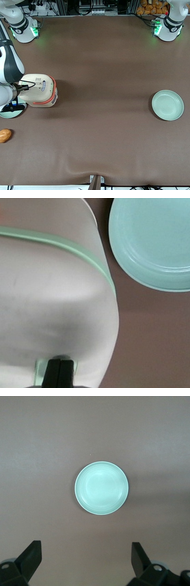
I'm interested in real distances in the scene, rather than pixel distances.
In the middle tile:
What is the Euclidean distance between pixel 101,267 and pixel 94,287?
1.7cm

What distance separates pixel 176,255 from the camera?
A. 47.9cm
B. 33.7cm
B

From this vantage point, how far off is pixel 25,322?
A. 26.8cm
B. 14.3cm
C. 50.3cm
B

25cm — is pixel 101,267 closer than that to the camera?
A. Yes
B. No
A

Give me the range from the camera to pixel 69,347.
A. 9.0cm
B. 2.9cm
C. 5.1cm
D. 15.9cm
D

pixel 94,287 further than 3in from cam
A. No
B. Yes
B

